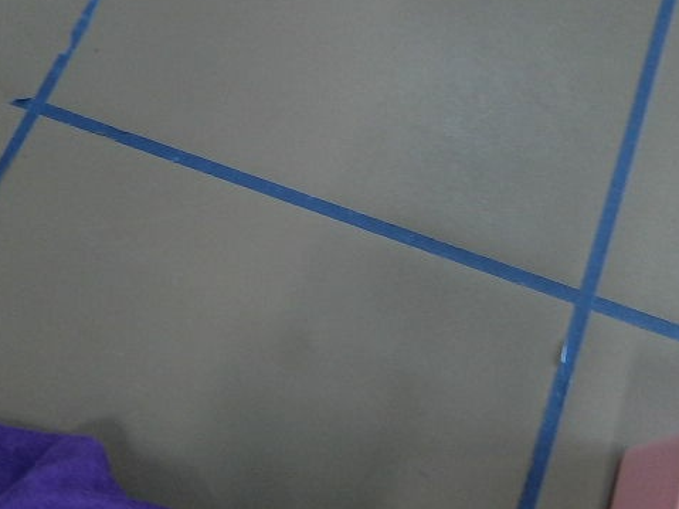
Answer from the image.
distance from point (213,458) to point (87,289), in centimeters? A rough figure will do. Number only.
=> 14
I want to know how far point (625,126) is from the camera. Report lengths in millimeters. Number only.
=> 458
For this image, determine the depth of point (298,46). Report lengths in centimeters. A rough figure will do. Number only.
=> 48
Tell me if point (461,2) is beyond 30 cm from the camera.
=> yes
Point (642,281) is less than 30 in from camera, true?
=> yes
